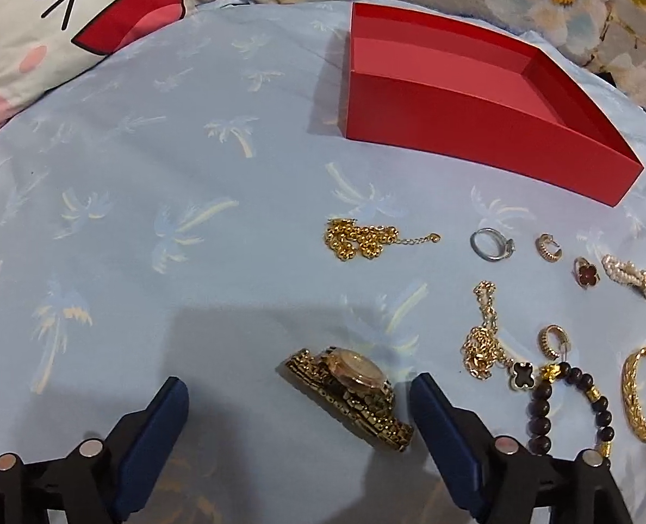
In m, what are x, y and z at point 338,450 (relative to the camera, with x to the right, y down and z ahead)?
(0.006, 0.065, 0.103)

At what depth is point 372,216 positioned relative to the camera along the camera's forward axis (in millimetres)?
166

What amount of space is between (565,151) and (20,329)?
0.344 metres

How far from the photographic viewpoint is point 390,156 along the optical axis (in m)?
0.199

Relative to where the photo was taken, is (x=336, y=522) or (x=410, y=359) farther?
(x=410, y=359)

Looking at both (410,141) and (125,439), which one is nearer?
(125,439)

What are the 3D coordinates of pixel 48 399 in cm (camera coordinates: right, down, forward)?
(-11.8, 5.8, 9.9)

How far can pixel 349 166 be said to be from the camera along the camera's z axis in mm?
189

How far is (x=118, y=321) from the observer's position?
4.89 inches

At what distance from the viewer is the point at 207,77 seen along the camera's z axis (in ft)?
0.863

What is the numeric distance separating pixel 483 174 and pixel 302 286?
0.479ft

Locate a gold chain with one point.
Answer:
(366, 242)

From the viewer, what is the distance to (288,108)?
0.227 meters

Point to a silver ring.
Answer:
(489,244)

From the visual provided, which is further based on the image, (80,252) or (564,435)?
(80,252)

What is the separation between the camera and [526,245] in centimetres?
16.5

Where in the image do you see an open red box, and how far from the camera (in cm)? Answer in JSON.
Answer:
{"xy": [475, 108], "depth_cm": 17.1}

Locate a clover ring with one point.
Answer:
[584, 271]

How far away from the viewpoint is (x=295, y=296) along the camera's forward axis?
0.451ft

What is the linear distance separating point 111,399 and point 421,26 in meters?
0.443

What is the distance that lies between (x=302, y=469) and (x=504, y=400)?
8.5 cm

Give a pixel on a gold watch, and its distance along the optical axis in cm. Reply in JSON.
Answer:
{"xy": [351, 397], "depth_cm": 10.8}

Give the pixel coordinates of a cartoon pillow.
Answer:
(62, 17)
